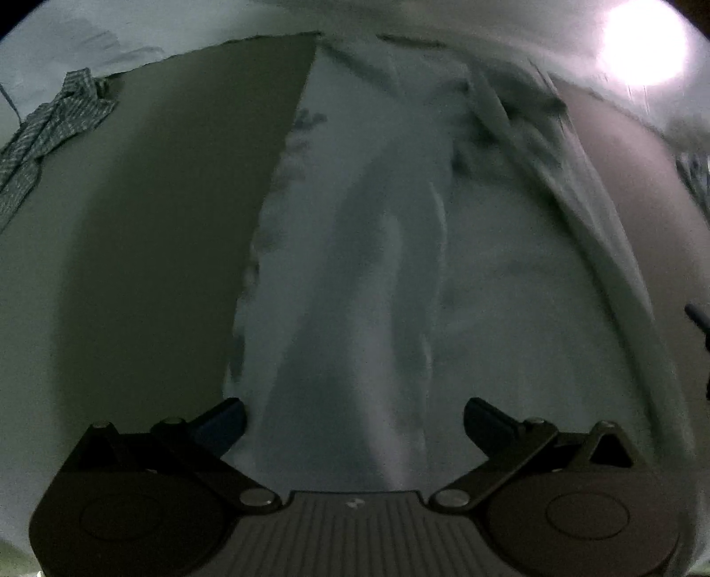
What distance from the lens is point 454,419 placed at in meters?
0.16

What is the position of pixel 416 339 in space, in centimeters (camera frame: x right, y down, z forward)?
(3.4, 1.0, 17.1)

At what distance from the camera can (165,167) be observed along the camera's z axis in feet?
0.75

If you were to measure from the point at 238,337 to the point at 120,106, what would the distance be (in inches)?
15.20

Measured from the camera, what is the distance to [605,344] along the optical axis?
0.17 meters

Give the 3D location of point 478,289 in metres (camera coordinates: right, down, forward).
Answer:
(0.076, -0.019, 0.187)

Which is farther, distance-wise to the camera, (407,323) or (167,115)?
(167,115)

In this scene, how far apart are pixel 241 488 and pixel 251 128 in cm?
28.1

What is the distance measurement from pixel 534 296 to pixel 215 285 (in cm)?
19.9

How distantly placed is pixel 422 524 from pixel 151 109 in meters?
0.43

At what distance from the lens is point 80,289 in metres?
0.19

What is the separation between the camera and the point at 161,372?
6.63 inches

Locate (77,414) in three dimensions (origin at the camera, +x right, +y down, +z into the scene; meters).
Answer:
(-0.180, 0.061, 0.154)

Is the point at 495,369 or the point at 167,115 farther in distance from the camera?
the point at 167,115

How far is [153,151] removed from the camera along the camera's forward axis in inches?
9.32

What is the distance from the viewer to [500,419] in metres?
0.10

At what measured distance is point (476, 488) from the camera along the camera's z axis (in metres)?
0.06

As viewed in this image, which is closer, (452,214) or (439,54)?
(452,214)

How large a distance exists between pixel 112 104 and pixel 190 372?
40.8 cm

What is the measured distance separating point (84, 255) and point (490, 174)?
0.33 m

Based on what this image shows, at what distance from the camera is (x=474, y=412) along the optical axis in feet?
0.40
